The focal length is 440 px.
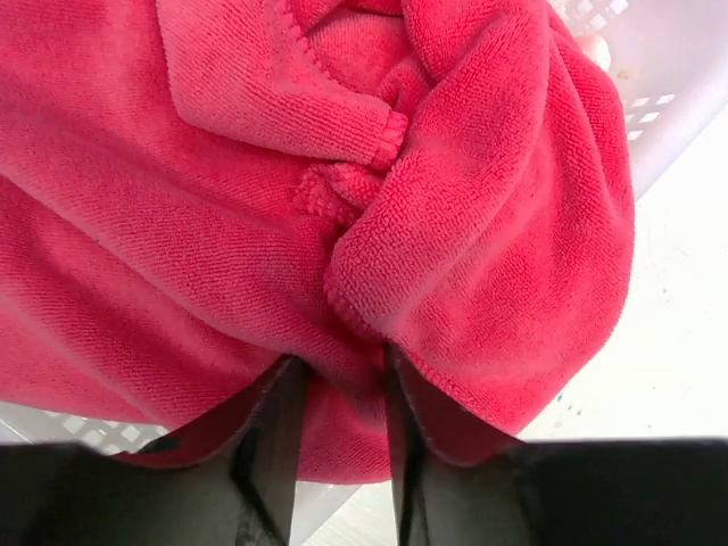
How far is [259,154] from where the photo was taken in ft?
0.440

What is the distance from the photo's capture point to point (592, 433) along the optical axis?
11.92 inches

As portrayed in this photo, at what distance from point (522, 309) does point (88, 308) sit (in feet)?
0.456

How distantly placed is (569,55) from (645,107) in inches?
2.74

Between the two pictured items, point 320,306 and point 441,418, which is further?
point 320,306

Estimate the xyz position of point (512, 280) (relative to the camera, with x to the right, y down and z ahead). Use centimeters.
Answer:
(4.8, 0.1, 15.0)

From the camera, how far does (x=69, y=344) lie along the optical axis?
0.130 metres

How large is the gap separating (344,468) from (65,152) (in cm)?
13.0

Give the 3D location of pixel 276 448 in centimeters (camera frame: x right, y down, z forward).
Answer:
(-1.8, 3.3, 8.5)

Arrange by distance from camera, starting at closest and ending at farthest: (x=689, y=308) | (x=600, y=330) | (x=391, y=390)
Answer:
1. (x=391, y=390)
2. (x=600, y=330)
3. (x=689, y=308)

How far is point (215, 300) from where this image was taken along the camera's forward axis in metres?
0.126

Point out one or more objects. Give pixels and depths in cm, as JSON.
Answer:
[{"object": "pink-red towel", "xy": [228, 228], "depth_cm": 12.7}]

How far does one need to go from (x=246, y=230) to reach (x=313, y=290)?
0.026 metres

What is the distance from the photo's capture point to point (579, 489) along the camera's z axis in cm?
3.2

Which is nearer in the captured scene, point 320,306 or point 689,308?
point 320,306

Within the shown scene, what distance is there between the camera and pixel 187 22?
113 mm

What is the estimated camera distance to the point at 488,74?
0.123 m

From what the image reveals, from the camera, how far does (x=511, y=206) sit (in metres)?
0.139
